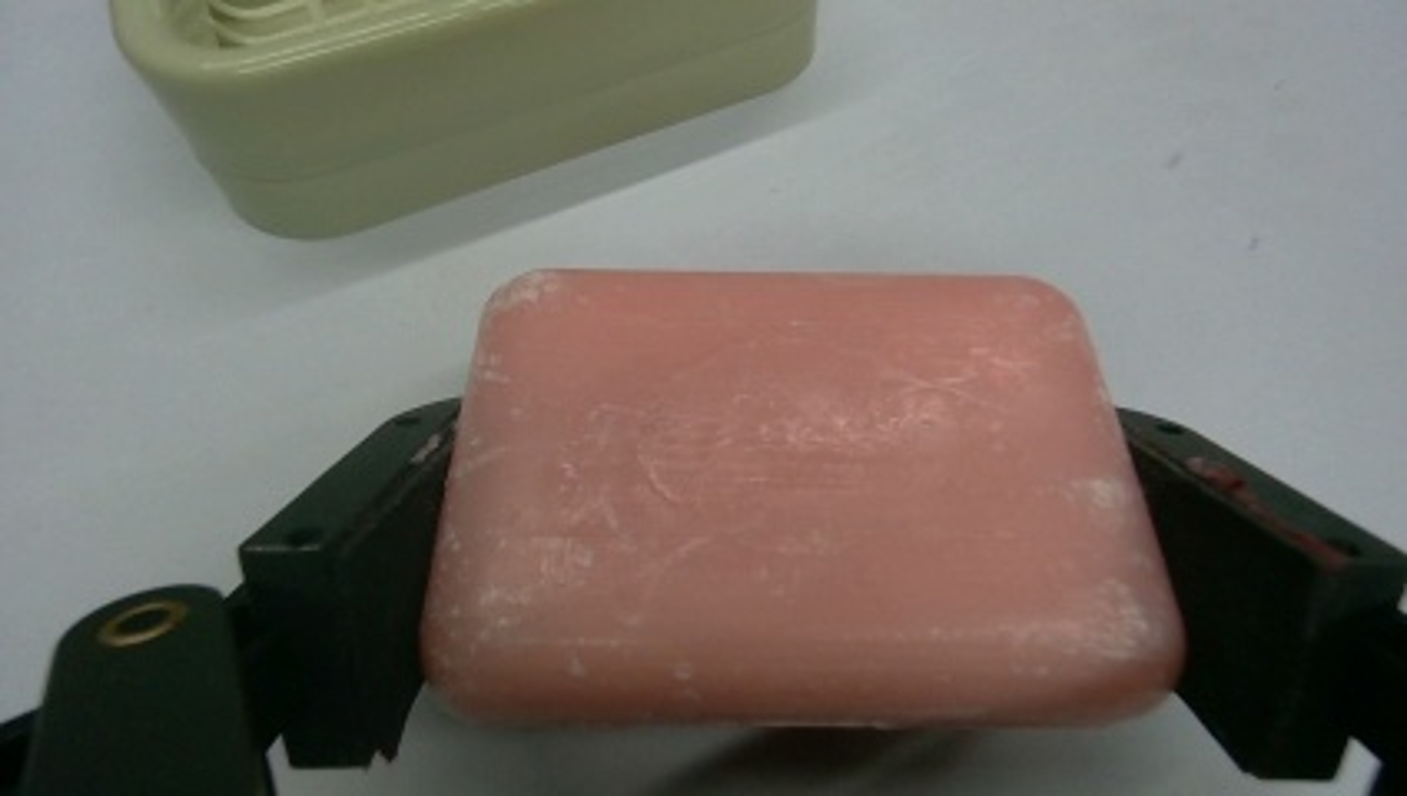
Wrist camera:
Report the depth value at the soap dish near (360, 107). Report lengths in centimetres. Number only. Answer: 11.4
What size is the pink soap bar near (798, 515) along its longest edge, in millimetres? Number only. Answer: 69
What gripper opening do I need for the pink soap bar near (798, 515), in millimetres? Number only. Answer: 47
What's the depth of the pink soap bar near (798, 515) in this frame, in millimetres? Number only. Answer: 69
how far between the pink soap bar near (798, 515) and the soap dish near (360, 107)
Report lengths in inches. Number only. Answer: 3.8
